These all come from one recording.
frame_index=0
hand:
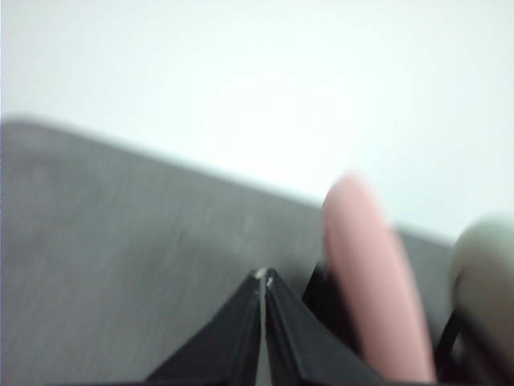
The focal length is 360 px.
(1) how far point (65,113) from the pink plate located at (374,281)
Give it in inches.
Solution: 27.0
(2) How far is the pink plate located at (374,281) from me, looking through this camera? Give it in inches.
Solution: 9.1
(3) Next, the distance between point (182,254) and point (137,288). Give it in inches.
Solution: 3.4
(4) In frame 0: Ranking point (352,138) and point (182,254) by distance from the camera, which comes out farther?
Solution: point (352,138)
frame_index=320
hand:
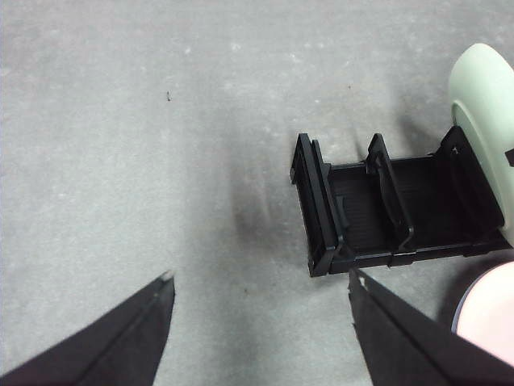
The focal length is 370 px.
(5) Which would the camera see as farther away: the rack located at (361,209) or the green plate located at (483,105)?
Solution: rack
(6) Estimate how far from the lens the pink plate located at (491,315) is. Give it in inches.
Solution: 13.6
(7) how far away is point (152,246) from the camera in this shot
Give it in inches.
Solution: 14.9
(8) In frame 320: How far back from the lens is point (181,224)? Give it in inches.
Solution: 15.4
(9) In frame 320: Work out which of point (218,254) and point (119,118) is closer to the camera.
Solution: point (218,254)
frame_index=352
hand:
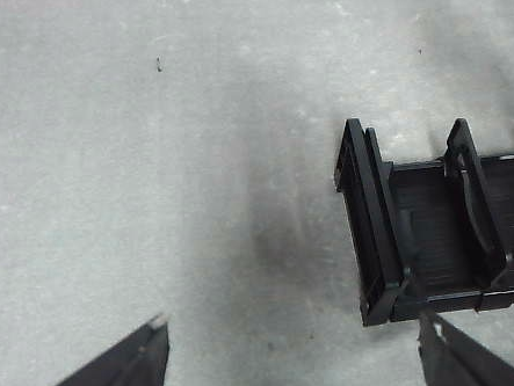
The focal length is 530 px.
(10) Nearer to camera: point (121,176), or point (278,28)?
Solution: point (121,176)
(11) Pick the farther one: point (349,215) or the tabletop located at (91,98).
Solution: tabletop located at (91,98)
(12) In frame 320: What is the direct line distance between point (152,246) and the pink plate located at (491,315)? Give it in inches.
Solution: 13.2
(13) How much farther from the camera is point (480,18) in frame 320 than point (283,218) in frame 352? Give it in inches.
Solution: 6.2
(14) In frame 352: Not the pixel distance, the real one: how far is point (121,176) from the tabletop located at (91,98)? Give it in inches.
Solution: 3.4
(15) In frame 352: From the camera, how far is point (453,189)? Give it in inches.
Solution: 15.5
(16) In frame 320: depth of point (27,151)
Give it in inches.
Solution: 17.0
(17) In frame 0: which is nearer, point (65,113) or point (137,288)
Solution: point (137,288)
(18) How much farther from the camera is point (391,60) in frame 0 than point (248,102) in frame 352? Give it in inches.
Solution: 8.0
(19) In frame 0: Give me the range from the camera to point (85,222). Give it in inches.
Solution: 17.2
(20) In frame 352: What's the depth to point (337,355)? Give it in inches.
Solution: 13.8
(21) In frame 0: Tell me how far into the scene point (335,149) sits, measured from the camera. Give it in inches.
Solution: 29.0
